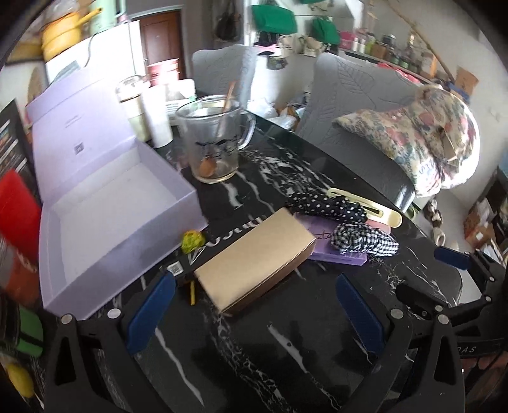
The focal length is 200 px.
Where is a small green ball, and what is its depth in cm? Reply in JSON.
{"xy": [192, 240], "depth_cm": 19.2}
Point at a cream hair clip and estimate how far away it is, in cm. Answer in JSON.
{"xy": [368, 203], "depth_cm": 21.7}
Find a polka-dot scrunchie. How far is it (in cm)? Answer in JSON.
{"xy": [327, 205], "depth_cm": 20.9}
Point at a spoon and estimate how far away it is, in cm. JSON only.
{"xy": [208, 168], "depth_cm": 25.9}
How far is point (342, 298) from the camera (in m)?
0.10
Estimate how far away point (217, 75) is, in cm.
62.9
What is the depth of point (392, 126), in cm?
29.8
